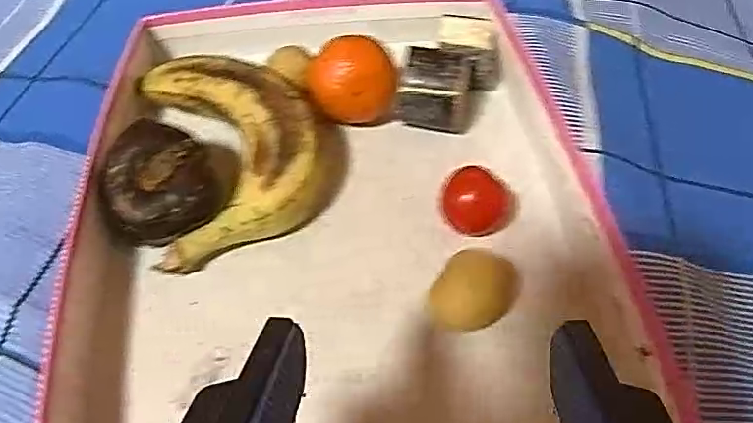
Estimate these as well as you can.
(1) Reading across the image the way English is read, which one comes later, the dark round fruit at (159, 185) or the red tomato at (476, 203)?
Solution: the red tomato
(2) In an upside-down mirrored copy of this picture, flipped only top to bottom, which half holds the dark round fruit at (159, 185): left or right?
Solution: left
